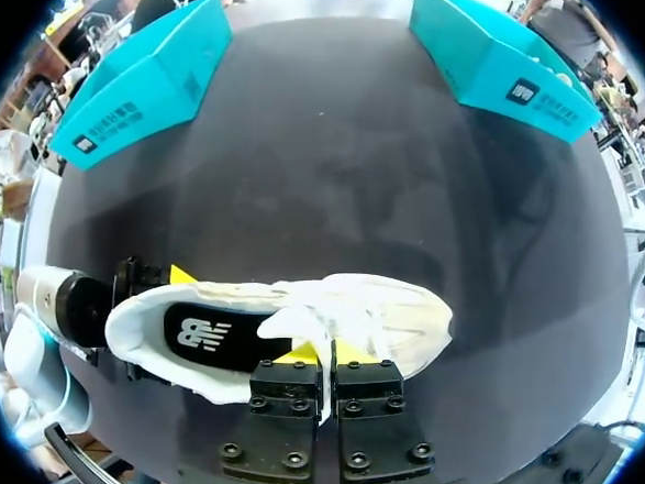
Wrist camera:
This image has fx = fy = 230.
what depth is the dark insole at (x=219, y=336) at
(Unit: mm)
About 183 mm from the camera.
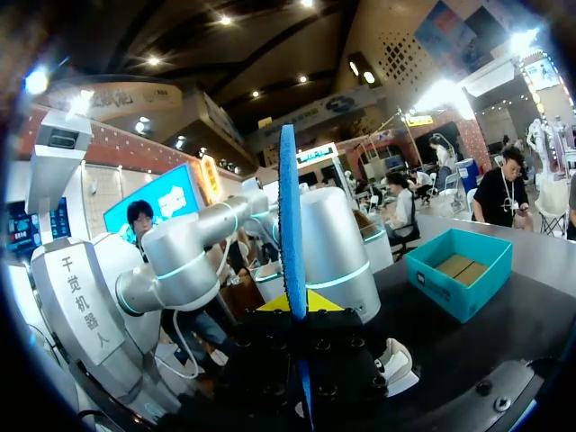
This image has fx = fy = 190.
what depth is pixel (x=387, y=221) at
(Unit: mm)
About 2169 mm from the camera.
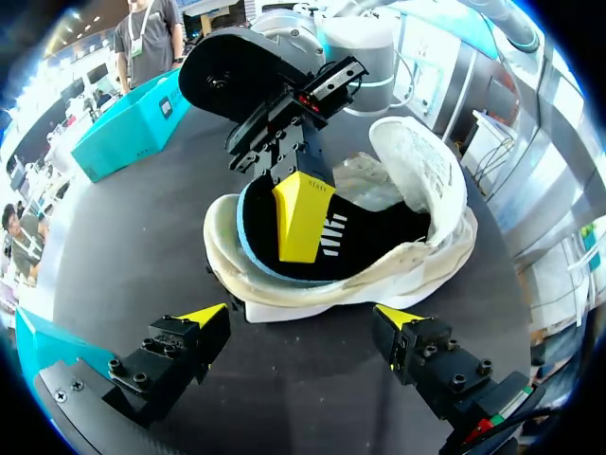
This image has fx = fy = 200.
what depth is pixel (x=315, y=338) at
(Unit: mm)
About 174 mm from the camera.
